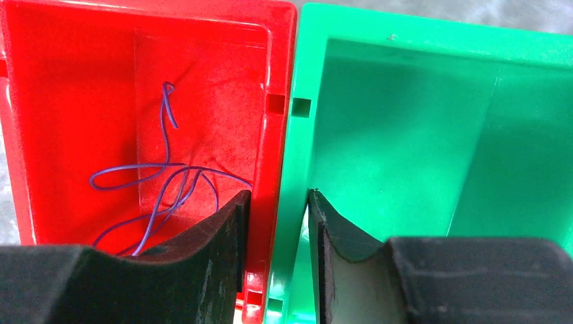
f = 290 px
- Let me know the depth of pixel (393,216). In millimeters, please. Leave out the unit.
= 200
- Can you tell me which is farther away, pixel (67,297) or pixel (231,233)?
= pixel (231,233)
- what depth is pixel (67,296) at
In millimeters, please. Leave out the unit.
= 31
